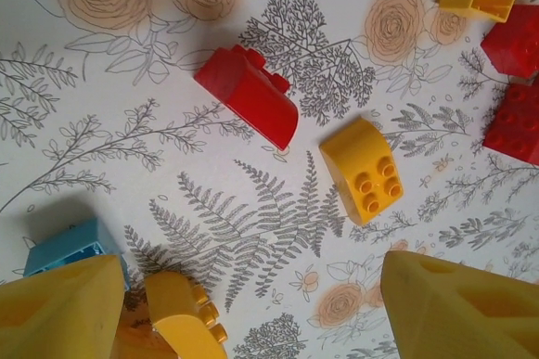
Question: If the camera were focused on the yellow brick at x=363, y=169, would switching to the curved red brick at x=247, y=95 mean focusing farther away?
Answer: no

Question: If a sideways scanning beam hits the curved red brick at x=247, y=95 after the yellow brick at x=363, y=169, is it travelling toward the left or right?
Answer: left

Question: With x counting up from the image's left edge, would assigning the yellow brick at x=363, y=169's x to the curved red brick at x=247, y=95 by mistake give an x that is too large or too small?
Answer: too large

